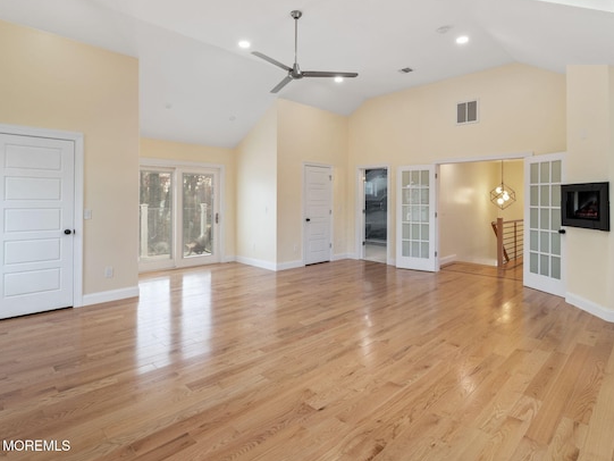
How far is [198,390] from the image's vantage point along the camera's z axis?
246 centimetres

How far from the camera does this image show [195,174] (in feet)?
24.8

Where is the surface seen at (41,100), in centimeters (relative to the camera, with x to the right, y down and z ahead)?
(-312, -154, 411)

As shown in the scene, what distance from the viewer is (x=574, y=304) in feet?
14.2

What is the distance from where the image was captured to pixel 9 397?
2419 mm

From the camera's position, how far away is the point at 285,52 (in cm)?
517

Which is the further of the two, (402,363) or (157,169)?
(157,169)

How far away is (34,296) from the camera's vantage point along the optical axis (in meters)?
4.21

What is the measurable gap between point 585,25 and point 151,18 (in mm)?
4648

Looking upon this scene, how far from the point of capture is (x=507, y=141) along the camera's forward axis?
5.62 meters

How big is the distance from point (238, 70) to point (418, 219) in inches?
172

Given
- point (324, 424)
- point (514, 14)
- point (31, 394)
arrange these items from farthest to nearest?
1. point (514, 14)
2. point (31, 394)
3. point (324, 424)

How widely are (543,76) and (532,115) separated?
0.59 meters

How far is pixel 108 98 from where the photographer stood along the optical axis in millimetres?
4578

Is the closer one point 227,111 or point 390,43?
point 390,43

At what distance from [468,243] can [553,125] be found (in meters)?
3.58

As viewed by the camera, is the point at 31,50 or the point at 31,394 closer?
the point at 31,394

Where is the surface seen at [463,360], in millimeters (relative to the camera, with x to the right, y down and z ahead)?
(1327, 1096, 2834)

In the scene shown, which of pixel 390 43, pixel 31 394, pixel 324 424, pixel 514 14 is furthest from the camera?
pixel 390 43

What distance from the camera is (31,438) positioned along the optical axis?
200 cm

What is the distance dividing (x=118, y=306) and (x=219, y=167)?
13.3 ft

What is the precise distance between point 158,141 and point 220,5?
372cm

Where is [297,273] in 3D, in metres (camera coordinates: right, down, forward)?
(-0.17, 0.83, 6.65)
